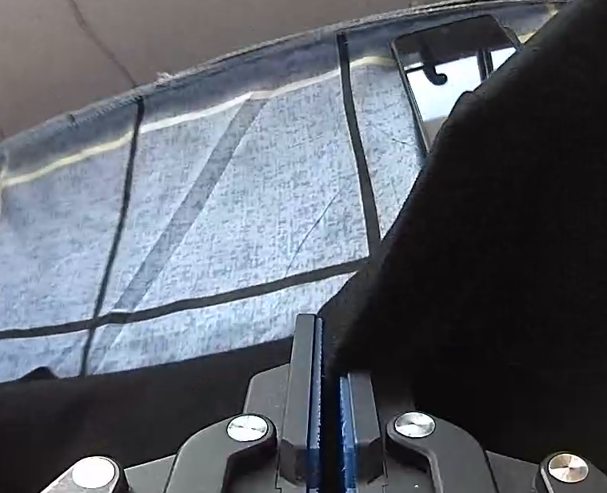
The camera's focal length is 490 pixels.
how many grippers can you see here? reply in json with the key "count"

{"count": 1}

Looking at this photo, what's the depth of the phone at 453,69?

Approx. 273 millimetres.

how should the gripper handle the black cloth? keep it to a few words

pinch a fold and lift gently

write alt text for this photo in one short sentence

a dark robot gripper reaches toward black fabric lying on a blue-grey patterned cloth.

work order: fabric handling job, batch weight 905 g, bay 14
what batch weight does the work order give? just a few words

905 g

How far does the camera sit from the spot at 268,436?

Approx. 80 millimetres.

